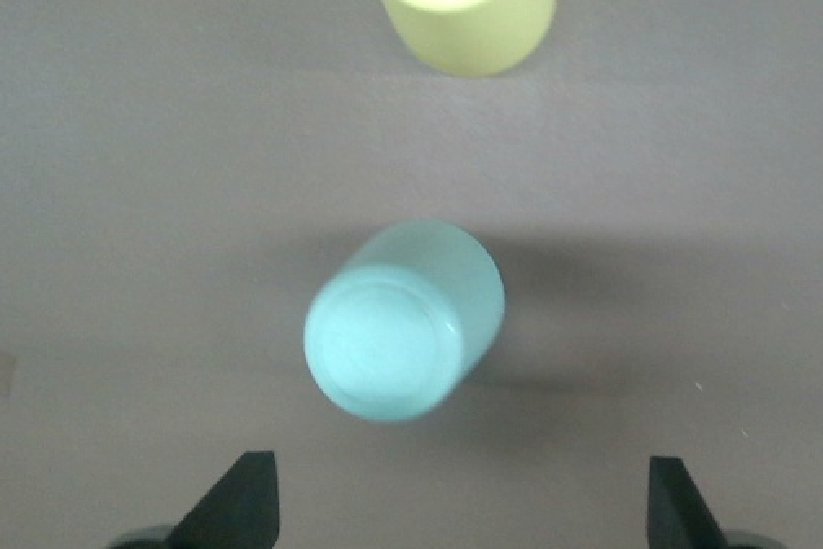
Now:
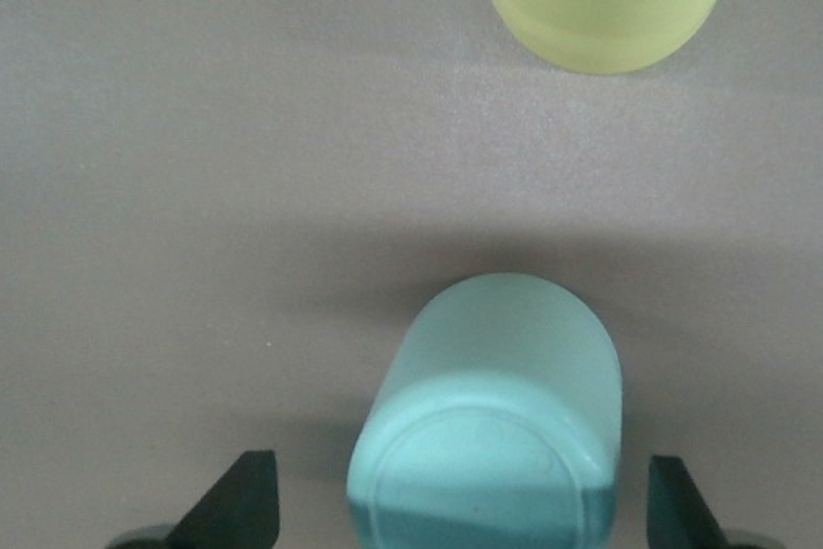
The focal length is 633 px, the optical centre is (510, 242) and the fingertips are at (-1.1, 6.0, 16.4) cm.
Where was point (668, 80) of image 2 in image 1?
[520, 77]
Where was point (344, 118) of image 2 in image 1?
[297, 117]
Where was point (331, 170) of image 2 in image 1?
[291, 154]
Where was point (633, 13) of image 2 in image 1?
[474, 44]
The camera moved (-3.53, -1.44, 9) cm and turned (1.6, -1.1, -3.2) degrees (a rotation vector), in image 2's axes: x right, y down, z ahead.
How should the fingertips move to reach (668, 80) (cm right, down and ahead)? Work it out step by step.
In image 1: (520, 77)
Lens distortion: small
Corrected for the turn = (520, 77) rotated by (-1.6, 1.1, 3.2) degrees = (541, 97)
Disparity in x = 541 - 668 = -127 px
Pixels from centre = 541 - 510 = 31 px
Depth = (focal length · move right - pixels from centre · move ahead) / disparity = (633 · (-3.53) - 31 · 9) / (-127) = (-2234.49 - 279) / (-127) = -2513.49 / (-127) = 19.8 cm
Right of the camera = (x - centre x) · depth / focal length = (668 - 510) · 19.8 / 633 = 4.9 cm
Down from the camera = (y - centre y) · depth / focal length = (80 - 242) · 19.8 / 633 = -5.1 cm
Offset = (right, down, depth) - fingertips = (4.9, -5.1, 19.8) - (-1.1, 6.0, 16.4) = (6.0, -11.1, 3.4) cm
Would the fingertips close on that exact spot? no
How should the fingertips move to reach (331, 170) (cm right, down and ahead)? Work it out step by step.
In image 1: (291, 154)
Lens distortion: small
Corrected for the turn = (291, 154) rotated by (-1.6, 1.1, 3.2) degrees = (310, 161)
Disparity in x = 310 - 331 = -21 px
Pixels from centre = 310 - 510 = -200 px
Depth = (focal length · move right - pixels from centre · move ahead) / disparity = (633 · (-3.53) - (-200) · 9) / (-21) = (-2234.49 - (-1800)) / (-21) = -434.49 / (-21) = 20.7 cm
Right of the camera = (x - centre x) · depth / focal length = (331 - 510) · 20.7 / 633 = -5.9 cm
Down from the camera = (y - centre y) · depth / focal length = (170 - 242) · 20.7 / 633 = -2.4 cm
Offset = (right, down, depth) - fingertips = (-5.9, -2.4, 20.7) - (-1.1, 6.0, 16.4) = (-4.8, -8.4, 4.3) cm
Would the fingertips close on that exact spot? no
